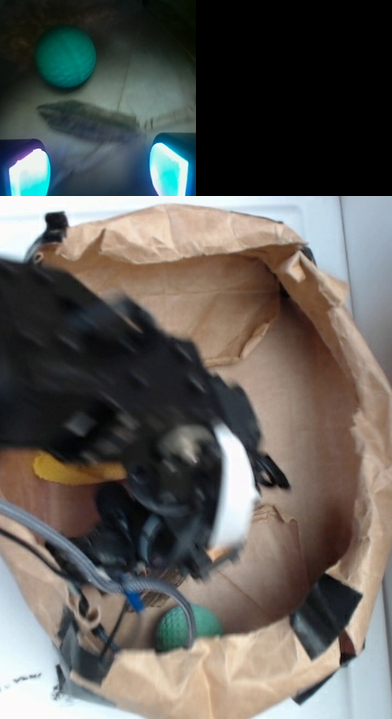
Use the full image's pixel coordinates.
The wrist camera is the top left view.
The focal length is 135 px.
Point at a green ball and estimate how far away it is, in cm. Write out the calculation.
Position in the image: (65, 57)
Edge pixels: (43, 34), (87, 78)
Size in pixels = √((87 - 43)² + (78 - 34)²) = 62 px
True size ≈ 3.7 cm
Depth = focal length × true size / size in pixels = 135 × 3.7 / 62 = 8.1 cm
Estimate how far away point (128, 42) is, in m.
0.11
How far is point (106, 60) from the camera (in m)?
0.10
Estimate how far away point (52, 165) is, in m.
0.09
